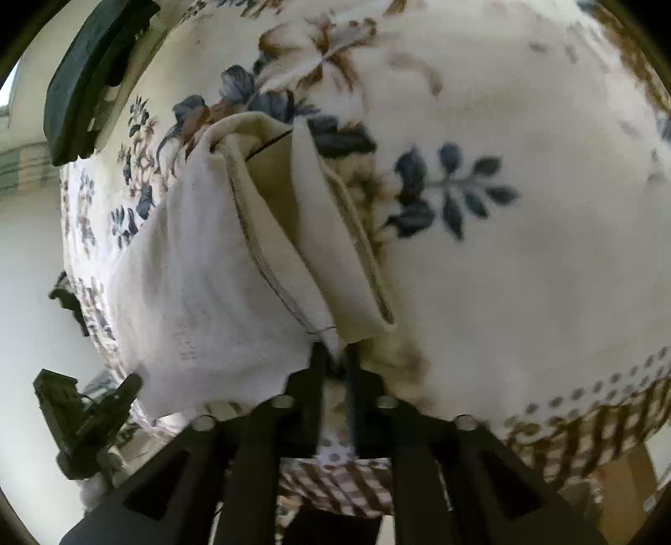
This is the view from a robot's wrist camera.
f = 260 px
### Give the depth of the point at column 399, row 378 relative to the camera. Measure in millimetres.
I'd estimate 170 millimetres.

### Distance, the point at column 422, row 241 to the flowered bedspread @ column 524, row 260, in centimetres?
approx 6.3 centimetres

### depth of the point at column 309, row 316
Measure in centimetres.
Depth: 12.3 centimetres.

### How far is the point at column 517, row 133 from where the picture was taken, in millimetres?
The depth is 102 millimetres.

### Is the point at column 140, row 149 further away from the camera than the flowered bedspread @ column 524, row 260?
yes

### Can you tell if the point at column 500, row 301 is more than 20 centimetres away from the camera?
no

